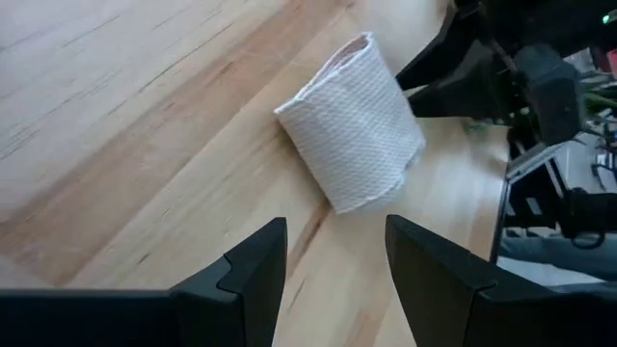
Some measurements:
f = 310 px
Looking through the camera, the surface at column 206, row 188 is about 15.8 centimetres away.
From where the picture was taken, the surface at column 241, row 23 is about 18.6 centimetres away.
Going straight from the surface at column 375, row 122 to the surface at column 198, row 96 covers 9.9 centimetres.
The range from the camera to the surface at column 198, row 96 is 16.2 centimetres.
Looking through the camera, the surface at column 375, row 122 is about 18.1 centimetres away.
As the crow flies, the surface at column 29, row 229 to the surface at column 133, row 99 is 6.6 centimetres.
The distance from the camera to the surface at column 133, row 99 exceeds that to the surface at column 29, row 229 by 2.9 centimetres.
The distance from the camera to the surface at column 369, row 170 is 18.2 centimetres.
